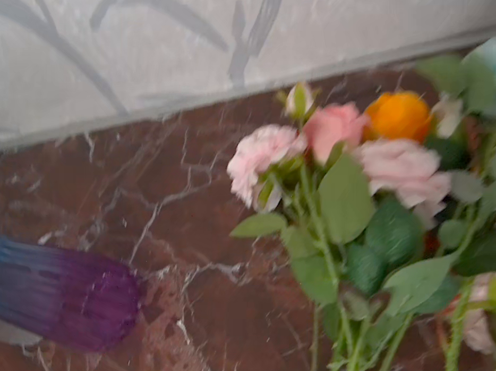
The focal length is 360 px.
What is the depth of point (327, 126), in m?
0.317
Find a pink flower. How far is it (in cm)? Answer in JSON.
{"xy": [398, 162], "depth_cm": 25.6}
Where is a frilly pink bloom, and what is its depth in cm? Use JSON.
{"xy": [274, 142], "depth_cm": 30.4}
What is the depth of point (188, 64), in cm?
48.2
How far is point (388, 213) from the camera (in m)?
0.261
